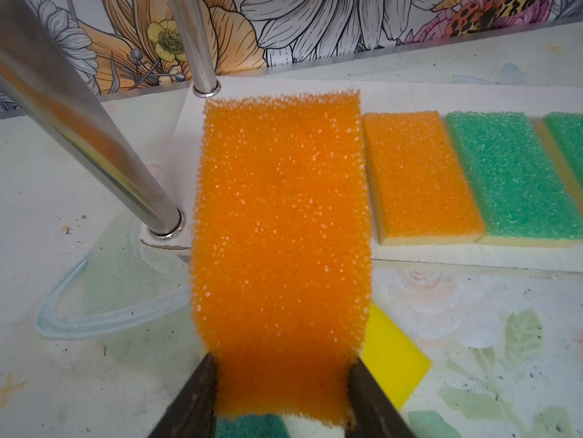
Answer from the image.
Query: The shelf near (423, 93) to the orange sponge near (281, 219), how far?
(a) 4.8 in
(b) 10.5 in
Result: (b) 10.5 in
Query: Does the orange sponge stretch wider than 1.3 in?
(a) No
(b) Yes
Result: (b) Yes
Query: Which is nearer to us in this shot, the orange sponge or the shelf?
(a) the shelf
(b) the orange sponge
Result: (b) the orange sponge
